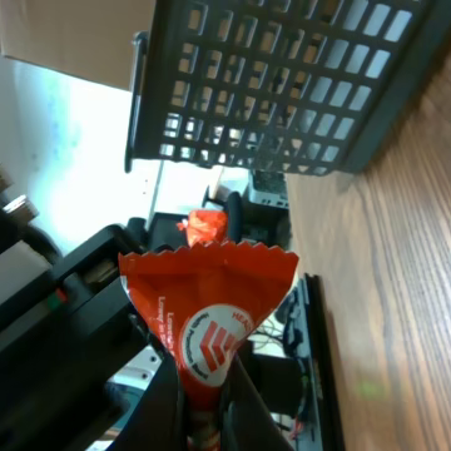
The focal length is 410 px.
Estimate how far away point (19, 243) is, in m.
0.147
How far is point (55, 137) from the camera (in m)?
2.923
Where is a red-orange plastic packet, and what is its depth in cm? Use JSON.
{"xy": [206, 229], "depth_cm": 277.0}
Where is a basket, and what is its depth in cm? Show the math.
Location: (276, 80)
Opposite edges: (132, 87), (416, 87)
Span in pixels = 416 - 132 = 284 px
Physical span ≈ 28.5 cm
Depth = focal length × physical span / span in pixels = 410 × 28.5 / 284 = 41.1 cm
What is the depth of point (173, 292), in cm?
8.7
